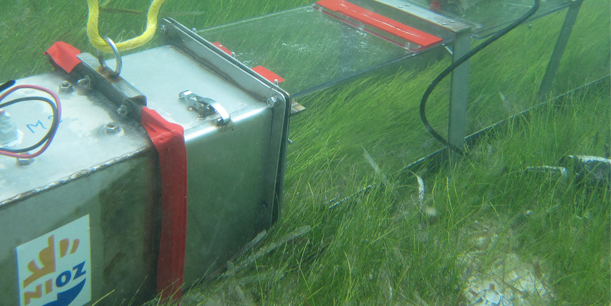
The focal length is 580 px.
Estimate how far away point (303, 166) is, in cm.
166.9
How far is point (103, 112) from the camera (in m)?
1.041
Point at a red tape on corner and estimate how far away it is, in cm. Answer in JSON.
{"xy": [170, 201], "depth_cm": 102.5}
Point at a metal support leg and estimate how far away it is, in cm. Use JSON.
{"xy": [459, 91], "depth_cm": 178.4}
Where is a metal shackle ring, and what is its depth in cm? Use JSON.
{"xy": [116, 57], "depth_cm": 105.3}
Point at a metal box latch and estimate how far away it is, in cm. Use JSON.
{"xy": [205, 107], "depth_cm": 105.9}
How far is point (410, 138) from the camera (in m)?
2.026
